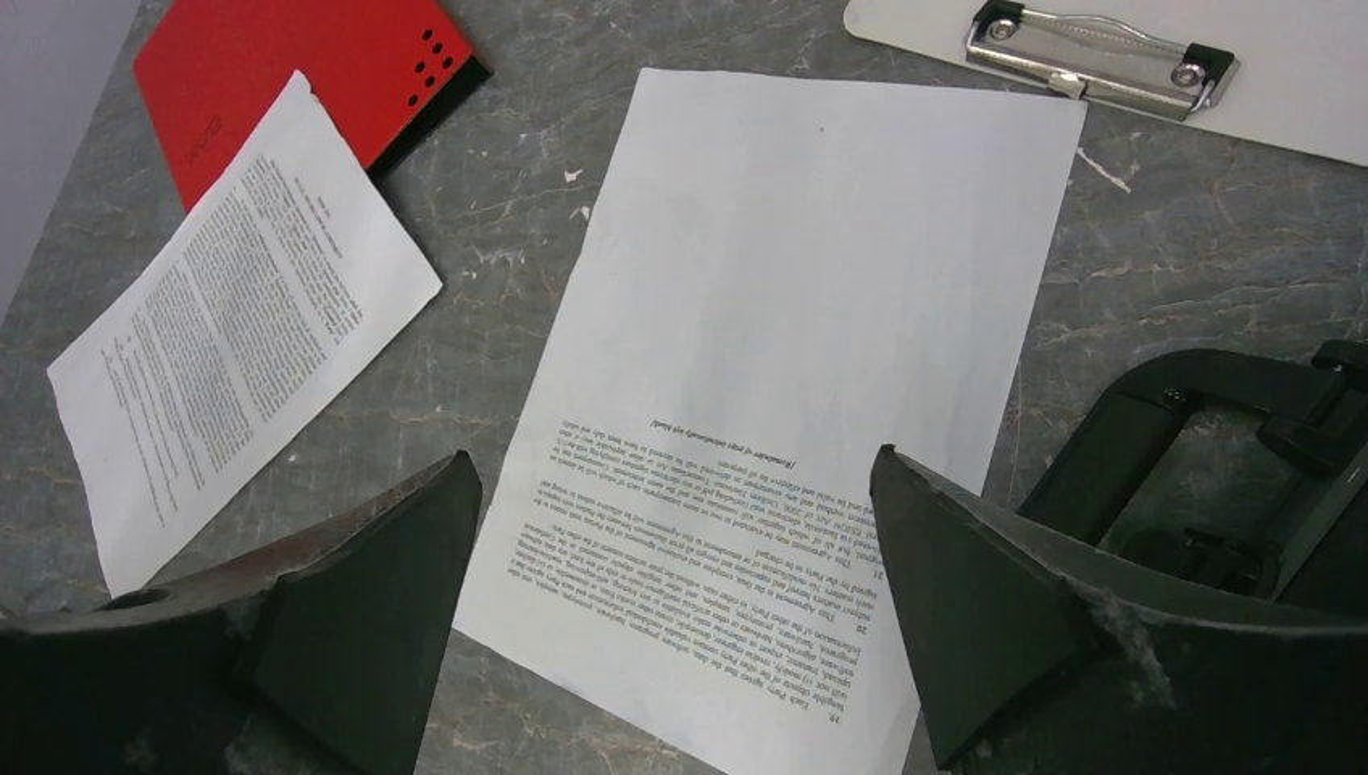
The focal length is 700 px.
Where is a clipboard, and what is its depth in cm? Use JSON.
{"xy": [1289, 104], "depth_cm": 25.1}
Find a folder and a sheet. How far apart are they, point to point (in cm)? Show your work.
Folder: at (383, 52), depth: about 42.5 cm
Sheet: at (791, 330), depth: about 30.2 cm
Gap across the image: about 29.3 cm
Depth gap = 42.5 - 30.2 = 12.3 cm
Total distance = sqrt(gap across the image^2 + depth gap^2) = sqrt(29.3^2 + 12.3^2) = 31.8 cm
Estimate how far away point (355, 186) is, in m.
0.413
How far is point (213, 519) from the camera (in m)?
0.411
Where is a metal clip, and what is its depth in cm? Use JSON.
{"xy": [1104, 63], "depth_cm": 27.9}
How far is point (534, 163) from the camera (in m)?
0.381
